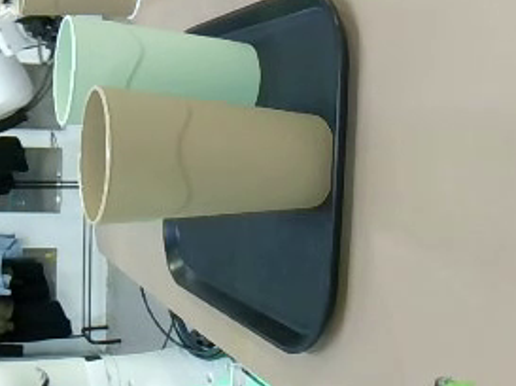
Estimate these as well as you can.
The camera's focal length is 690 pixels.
The physical width of the tan cup located at (161, 157) comes out to 7 cm.
The distance between the lens and the tan cup located at (161, 157) is 39 cm.
The direct distance between the tan cup located at (161, 157) and the black tray located at (261, 267) works out to 19 cm.
